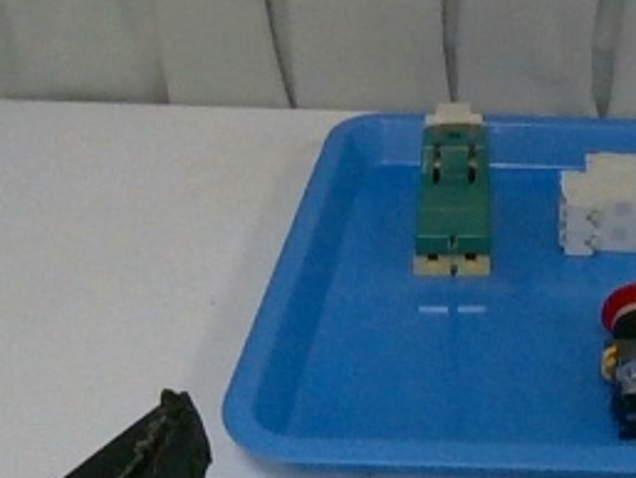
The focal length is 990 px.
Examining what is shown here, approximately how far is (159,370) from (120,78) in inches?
12.97

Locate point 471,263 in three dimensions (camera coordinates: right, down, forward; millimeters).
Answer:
(88, 14, 564)

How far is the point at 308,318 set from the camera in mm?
532

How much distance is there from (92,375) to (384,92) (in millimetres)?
313

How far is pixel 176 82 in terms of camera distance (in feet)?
2.50

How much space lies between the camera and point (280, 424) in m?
0.47

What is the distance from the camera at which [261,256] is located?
0.61 meters

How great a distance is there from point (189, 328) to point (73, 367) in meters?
0.06

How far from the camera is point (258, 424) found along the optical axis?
44.3cm

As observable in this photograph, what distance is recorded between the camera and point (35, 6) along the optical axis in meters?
0.76

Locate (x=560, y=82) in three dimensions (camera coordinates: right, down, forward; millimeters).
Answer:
(176, -114, 702)

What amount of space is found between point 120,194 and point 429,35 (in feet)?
0.77

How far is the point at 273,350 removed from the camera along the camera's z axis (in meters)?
0.48

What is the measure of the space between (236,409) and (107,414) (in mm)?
85

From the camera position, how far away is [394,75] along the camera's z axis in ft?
2.37

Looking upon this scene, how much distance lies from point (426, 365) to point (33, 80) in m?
0.44

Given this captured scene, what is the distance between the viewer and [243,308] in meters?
0.57

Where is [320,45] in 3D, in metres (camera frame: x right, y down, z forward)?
(0.003, -0.139, 0.720)
